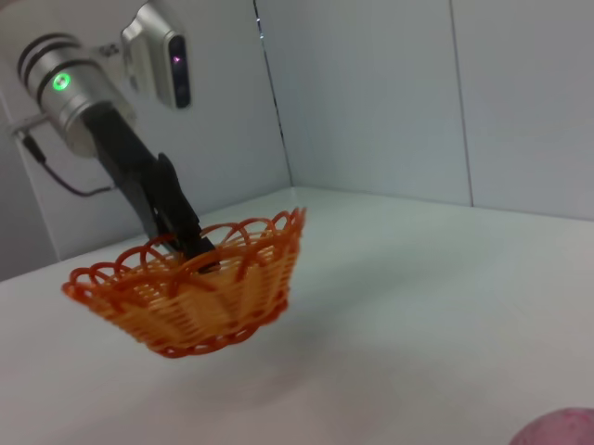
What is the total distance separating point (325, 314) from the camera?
45.5 cm

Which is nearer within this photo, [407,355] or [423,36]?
[407,355]

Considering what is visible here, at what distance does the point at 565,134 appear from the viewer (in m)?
0.53

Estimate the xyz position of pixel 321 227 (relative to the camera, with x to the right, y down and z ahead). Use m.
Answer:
(0.023, 0.005, 0.700)

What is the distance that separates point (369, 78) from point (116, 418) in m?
0.52

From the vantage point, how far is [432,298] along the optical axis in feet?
1.46

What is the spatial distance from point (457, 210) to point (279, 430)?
0.41 m

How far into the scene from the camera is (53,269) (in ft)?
2.50

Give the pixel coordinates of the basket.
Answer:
(195, 287)

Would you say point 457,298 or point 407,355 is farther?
point 457,298

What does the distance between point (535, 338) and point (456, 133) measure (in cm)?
32.9

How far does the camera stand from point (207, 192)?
35.75 inches

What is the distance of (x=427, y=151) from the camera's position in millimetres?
686

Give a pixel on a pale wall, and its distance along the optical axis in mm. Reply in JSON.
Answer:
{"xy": [418, 93], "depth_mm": 666}

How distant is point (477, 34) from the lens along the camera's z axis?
1.881 ft

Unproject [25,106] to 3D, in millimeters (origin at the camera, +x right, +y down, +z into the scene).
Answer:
(-371, -157, 759)

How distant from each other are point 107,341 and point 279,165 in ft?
1.76

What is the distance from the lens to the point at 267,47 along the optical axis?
0.91m

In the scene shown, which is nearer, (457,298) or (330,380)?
(330,380)
